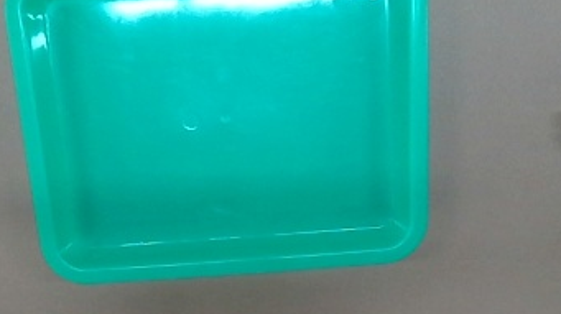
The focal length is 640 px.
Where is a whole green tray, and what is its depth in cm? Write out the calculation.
Pixel: (58, 245)
Edges: (22, 126), (429, 96)
Span in pixels = √((429 - 22)² + (126 - 96)²) = 408 px
Actual span ≈ 33.4 cm
Depth = focal length · actual span / span in pixels = 640 · 33.4 / 408 = 52.4 cm
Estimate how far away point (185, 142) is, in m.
0.555
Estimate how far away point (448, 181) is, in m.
0.564
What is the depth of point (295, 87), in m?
0.544
